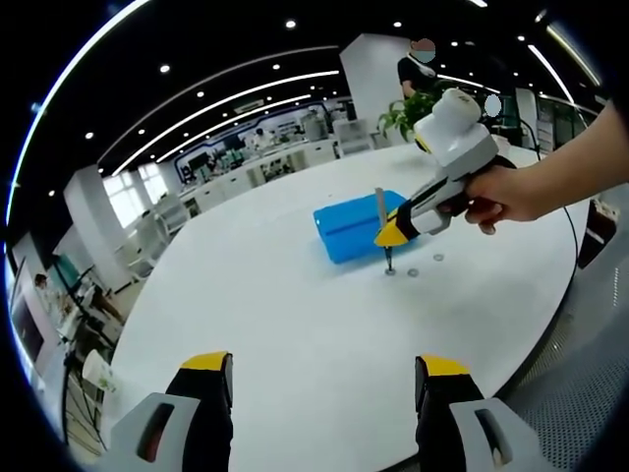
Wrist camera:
Q1. Can you estimate how far the desk located at (296, 316) is from the spot at (462, 371)? Roughly is fine.
A1. Close to 219 mm.

Q2. Find the depth of the washer located at (389, 272). Roughly is fine.
A2. Approximately 284 mm.

Q3. Can you tell me which is farther away, the desk located at (296, 316) or the spot at (223, 147)?
A3. Farther: the spot at (223, 147)

